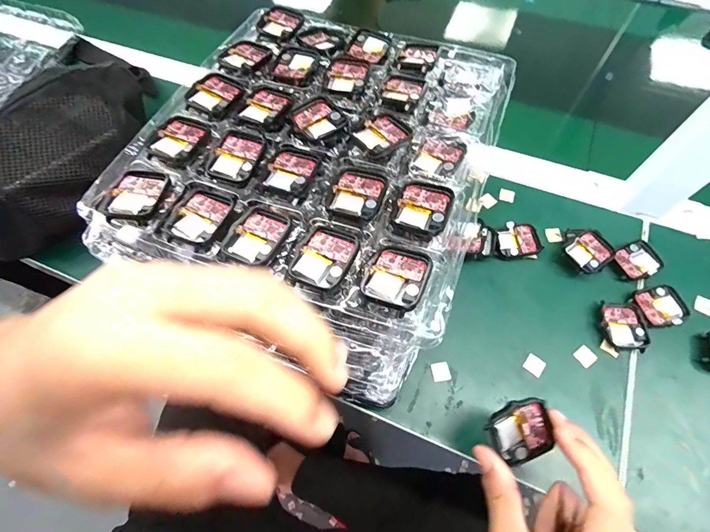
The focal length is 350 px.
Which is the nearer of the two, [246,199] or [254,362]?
[254,362]

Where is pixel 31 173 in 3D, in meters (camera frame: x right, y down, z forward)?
(-0.312, -0.090, 0.342)

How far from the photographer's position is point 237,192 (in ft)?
0.849

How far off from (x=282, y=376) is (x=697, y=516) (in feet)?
1.198

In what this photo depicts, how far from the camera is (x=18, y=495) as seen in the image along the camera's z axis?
3.000 ft

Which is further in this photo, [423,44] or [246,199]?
[423,44]

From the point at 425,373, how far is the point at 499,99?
256mm

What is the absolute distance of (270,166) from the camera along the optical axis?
10.43 inches

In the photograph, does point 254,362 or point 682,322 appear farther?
point 682,322

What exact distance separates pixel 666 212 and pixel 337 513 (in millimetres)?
685

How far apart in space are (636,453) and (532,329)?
0.122 m

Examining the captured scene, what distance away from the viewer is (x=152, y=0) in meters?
0.889

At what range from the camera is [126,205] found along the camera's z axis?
24.6cm

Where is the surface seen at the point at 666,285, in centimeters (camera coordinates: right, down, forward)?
(30.0, 1.9, 34.1)

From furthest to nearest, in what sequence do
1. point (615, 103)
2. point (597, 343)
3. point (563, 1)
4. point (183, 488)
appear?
1. point (615, 103)
2. point (563, 1)
3. point (597, 343)
4. point (183, 488)

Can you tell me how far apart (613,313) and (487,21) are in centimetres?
264.9

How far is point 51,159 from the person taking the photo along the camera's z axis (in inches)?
13.92

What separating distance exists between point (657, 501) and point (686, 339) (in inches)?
5.73

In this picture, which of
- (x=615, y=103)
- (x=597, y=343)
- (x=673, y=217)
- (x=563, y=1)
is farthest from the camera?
(x=615, y=103)

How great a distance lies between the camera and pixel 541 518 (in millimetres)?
239

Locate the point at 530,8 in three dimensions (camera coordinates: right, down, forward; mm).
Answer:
(306, -450, 617)

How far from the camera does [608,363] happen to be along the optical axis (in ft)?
1.052

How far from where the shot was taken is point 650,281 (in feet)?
1.134
